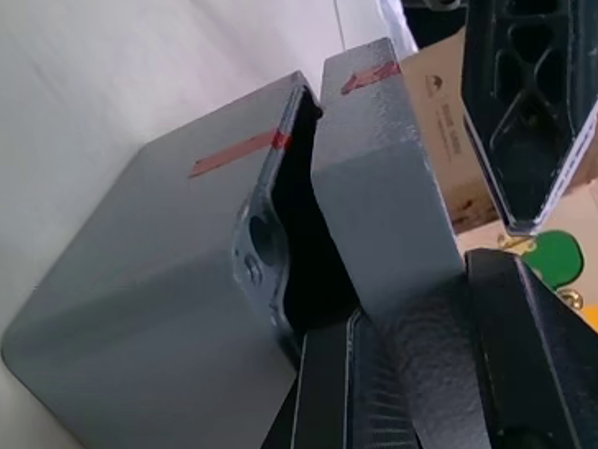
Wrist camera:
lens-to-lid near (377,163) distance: 86 millimetres
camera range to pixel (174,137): 165 millimetres
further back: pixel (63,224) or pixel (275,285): Pixel (63,224)
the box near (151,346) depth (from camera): 98 millimetres
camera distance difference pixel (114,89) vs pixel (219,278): 71 millimetres
